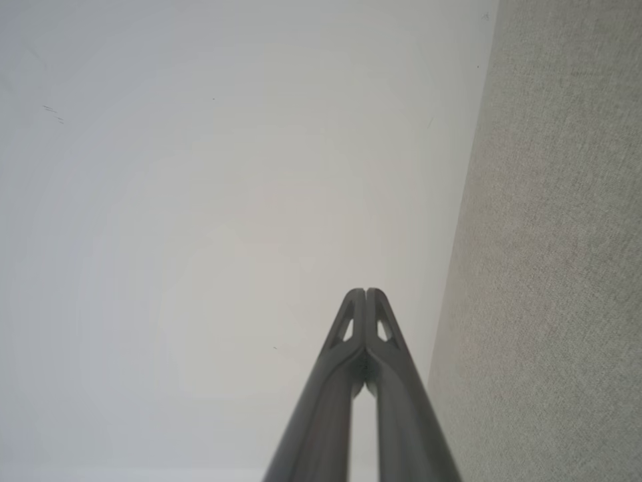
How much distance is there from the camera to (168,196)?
22.68 inches

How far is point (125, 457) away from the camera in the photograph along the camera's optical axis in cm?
86.0

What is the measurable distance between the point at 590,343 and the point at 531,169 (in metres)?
0.118

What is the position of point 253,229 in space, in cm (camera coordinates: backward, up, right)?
(-59.5, 1.9, -11.6)

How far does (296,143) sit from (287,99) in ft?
0.217

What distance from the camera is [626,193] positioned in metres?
0.132

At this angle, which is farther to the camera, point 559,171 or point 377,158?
point 377,158

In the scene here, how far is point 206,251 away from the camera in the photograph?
0.620 meters

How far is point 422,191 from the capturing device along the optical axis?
0.565 meters

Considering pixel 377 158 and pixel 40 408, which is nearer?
pixel 377 158

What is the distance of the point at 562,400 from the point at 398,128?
45.0cm

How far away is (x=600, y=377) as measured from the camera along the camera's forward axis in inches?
5.79

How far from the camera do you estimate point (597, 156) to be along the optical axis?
151mm

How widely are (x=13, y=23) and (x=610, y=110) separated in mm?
693

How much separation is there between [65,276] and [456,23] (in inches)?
30.96

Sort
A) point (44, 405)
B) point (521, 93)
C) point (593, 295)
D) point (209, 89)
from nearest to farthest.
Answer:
point (593, 295) < point (521, 93) < point (209, 89) < point (44, 405)

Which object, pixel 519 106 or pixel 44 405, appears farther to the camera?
pixel 44 405

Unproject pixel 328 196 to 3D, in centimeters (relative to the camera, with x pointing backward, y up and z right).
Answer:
(-55.8, 7.5, 1.4)

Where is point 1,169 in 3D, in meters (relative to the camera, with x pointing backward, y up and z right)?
(-0.557, 0.113, -0.501)

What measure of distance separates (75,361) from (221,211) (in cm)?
47.1

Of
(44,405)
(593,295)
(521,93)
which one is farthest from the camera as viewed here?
(44,405)

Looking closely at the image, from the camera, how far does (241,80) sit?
50.6cm

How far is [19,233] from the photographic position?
60.5cm
